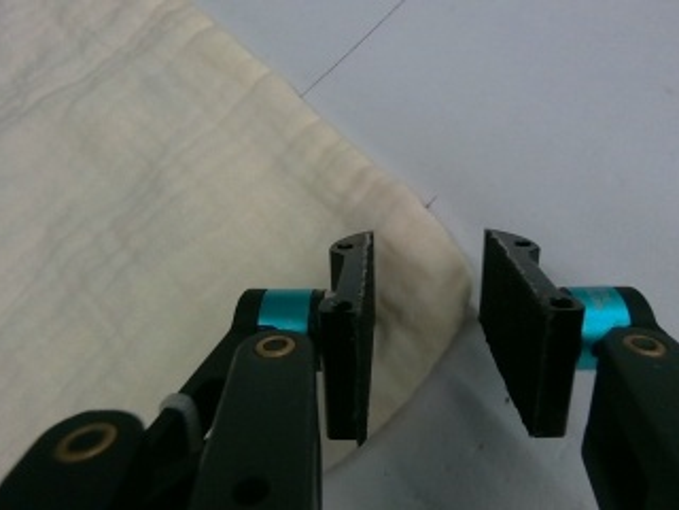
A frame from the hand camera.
the spot at column 187, row 296 range from camera (cm): 12
camera-to-spot at column 122, row 406 distance (cm): 11
the spot at column 94, row 115 / the spot at column 147, row 275 distance (cm): 6
farther from camera (the spot at column 147, row 275 vs the spot at column 94, row 115): spot at column 94, row 115
